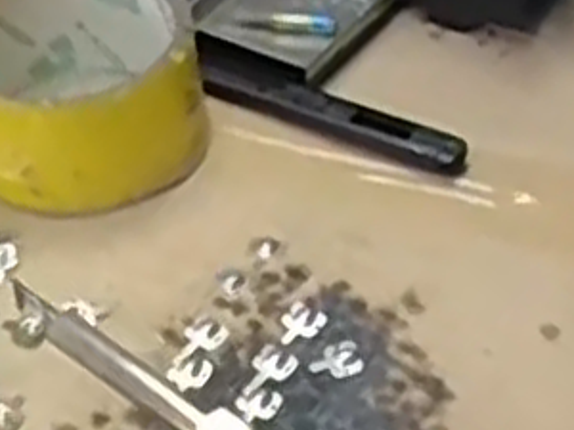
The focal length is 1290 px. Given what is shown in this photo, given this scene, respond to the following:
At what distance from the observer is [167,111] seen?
436mm

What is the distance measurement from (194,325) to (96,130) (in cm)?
7.4

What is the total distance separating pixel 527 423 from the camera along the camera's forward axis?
376mm

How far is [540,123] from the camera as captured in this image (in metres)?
0.472

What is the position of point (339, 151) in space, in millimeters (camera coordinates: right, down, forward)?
(19, -23, 463)

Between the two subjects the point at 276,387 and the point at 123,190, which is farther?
the point at 123,190

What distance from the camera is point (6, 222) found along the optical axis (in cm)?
44.5

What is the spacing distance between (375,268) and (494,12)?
14.8 cm

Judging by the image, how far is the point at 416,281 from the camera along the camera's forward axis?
41.6 cm

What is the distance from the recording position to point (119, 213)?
448 millimetres

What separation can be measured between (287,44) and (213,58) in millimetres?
44

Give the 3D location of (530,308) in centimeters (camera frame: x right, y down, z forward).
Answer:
(7.8, 3.0, 41.0)

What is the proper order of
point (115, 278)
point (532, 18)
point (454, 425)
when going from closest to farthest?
1. point (454, 425)
2. point (115, 278)
3. point (532, 18)

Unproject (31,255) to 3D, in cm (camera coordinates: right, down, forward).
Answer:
(-8.5, 1.4, 43.5)

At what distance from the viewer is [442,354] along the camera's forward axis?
39.3 centimetres

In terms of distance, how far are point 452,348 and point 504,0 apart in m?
0.176

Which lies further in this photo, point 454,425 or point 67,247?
point 67,247

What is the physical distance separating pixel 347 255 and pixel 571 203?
0.270 feet

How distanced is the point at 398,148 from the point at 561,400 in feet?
0.383

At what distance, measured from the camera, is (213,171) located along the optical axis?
462 millimetres

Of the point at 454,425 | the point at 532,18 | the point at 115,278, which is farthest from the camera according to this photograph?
the point at 532,18

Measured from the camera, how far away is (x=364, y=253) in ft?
1.397
